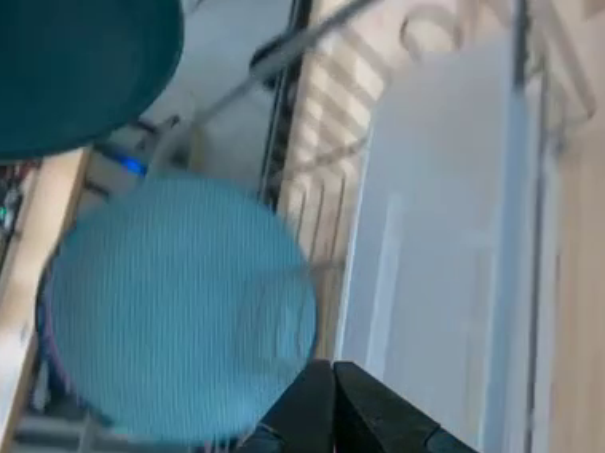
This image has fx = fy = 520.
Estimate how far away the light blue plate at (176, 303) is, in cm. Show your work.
Actual span ≈ 21.2 cm
Edge pixels: (91, 409), (266, 208)
Span in pixels = √((266 − 91)² + (409 − 208)²) = 267 px
Depth = focal length × actual span / span in pixels = 520 × 21.2 / 267 = 41.3 cm
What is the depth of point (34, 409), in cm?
196.9
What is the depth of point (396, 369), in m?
0.224
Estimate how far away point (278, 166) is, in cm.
57.0
